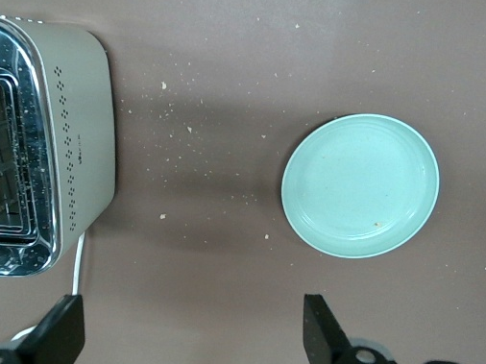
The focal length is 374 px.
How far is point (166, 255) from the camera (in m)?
0.555
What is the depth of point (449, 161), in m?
0.482
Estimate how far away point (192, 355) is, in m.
0.607
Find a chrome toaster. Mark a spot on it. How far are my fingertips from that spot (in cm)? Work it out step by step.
Where the fingertips would meet: pixel (194, 302), depth ~ 16.4 cm
Chrome toaster: pixel (51, 147), depth ~ 33.3 cm
Ahead = object depth - fingertip depth = 33.3 - 16.4 = 16.9 cm
Right of the fingertips ~ -13.9 cm
Down from the fingertips ~ -7.5 cm
Distance = sqrt(ahead**2 + right**2 + down**2) = sqrt(16.9**2 + (-13.9)**2 + (-7.5)**2) = 23.1 cm
